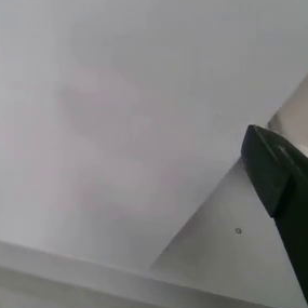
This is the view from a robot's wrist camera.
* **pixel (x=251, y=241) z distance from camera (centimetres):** 47.2
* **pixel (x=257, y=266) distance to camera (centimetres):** 47.0
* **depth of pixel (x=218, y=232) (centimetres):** 46.9
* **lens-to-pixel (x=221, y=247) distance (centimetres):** 46.5
